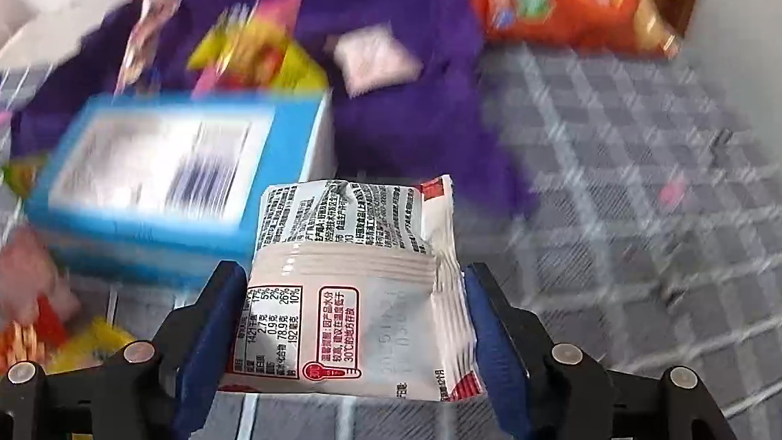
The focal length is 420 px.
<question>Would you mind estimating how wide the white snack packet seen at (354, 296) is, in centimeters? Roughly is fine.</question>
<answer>About 6cm.</answer>
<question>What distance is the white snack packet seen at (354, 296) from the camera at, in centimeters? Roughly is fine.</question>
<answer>About 10cm.</answer>
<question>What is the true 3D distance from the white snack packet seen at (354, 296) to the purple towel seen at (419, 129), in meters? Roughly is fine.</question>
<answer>About 0.13m.</answer>
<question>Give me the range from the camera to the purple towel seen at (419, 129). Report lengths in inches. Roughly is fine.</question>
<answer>About 9in.</answer>
